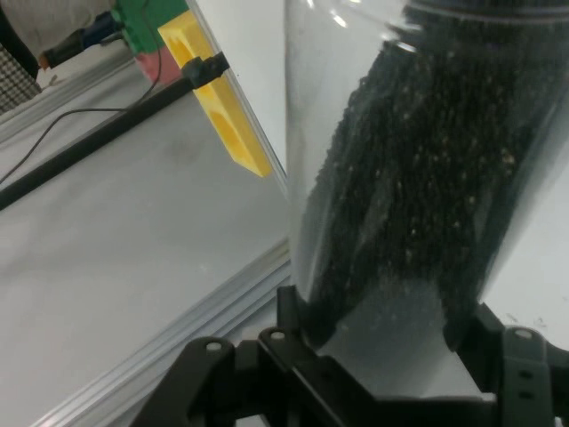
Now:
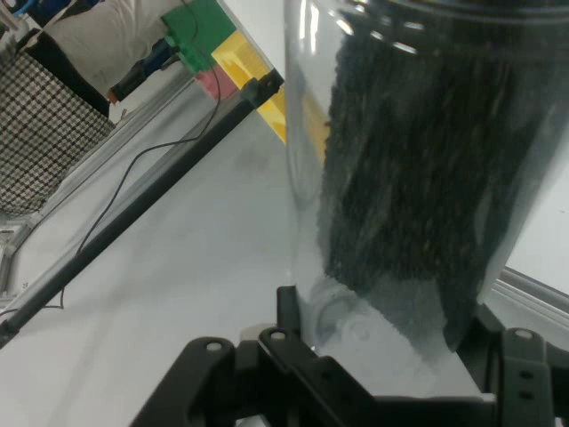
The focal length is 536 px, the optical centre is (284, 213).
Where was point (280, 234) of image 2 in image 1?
[199, 226]
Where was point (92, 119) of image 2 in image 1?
[18, 78]
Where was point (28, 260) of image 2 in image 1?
out of view
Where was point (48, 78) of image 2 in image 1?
out of view
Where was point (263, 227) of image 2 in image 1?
[183, 217]
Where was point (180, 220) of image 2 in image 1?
[96, 198]
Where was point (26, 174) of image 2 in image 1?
out of view
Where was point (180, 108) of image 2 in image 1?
[115, 87]
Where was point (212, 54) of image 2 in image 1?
[159, 30]
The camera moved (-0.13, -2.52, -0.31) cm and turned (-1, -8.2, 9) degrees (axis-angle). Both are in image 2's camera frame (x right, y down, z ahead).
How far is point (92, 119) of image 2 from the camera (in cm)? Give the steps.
Match in image 1: (18, 78)
Lens distortion: small
Corrected for the turn = (18, 78) rotated by (1, 8.2, -9) degrees = (90, 112)
Disparity in y = 112 - 119 = -7 px, too small to triangulate
Estimated depth ≈ 173.7 cm
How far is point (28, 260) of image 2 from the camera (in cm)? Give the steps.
Match in image 1: out of view, so can't triangulate
Estimated depth ≈ 230.1 cm
